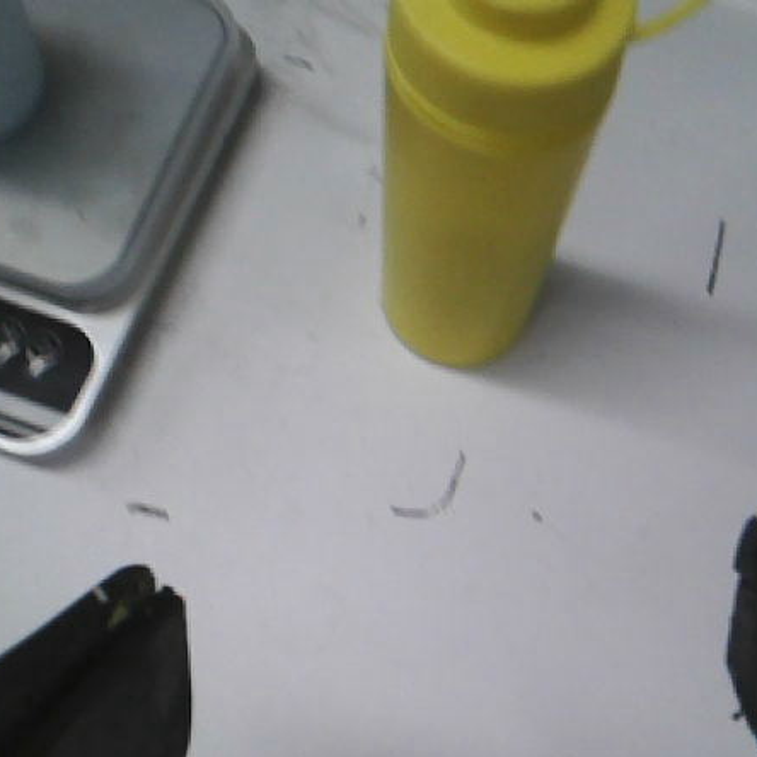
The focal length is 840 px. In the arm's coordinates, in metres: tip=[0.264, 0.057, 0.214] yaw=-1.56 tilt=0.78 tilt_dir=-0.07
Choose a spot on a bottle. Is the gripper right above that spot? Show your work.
Bottle: pixel (500, 86)
Where the gripper would land: (416, 708)
Gap right in the image ≈ 0.016 m
Gap up in the image ≈ 0.130 m
Image right, in the arm's axes = (cos(yaw), sin(yaw)) = (cos(-1.56), sin(-1.56)) = (0.011, -1.000)
Image up, in the arm's axes = (-sin(yaw), cos(yaw)) = (1.000, 0.011)
Move = gap right * image right + gap up * image up = 0.016 * (0.011, -1.000) + 0.130 * (1.000, 0.011) = (0.130, -0.015) m
Target = tip + move = (0.264, 0.057) + (0.130, -0.015) = (0.394, 0.042) m
Distance to move = sqrt(0.130^2 + (-0.015)^2) = 0.131 m
Lined up (within 0.02 m)? 0.131 >= 0.02, so no
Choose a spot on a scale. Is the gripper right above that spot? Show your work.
Scale: pixel (38, 237)
Where the gripper would land: (416, 708)
Gap right in the image ≈ -0.140 m
Gap up in the image ≈ 0.163 m
Image right, in the arm's axes = (cos(yaw), sin(yaw)) = (cos(-1.56), sin(-1.56)) = (0.011, -1.000)
Image up, in the arm's axes = (-sin(yaw), cos(yaw)) = (1.000, 0.011)
Move = gap right * image right + gap up * image up = -0.140 * (0.011, -1.000) + 0.163 * (1.000, 0.011) = (0.161, 0.142) m
Target = tip + move = (0.264, 0.057) + (0.161, 0.142) = (0.425, 0.199) m
Distance to move = sqrt(0.161^2 + 0.142^2) = 0.215 m
Lined up (within 0.02 m)? 0.215 >= 0.02, so no
